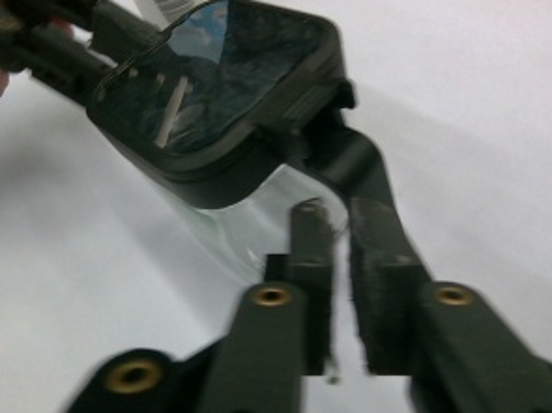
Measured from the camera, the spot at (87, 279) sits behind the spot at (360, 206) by 4.6 inches.
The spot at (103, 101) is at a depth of 5.6 inches.
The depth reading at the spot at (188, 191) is 4.7 inches.
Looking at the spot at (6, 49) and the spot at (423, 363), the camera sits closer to the spot at (423, 363).
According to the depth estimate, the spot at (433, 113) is 8.3 inches from the camera.
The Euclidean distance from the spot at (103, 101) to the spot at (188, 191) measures 2.0 inches.
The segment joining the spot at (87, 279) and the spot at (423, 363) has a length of 7.5 inches.
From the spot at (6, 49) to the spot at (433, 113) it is 7.7 inches.
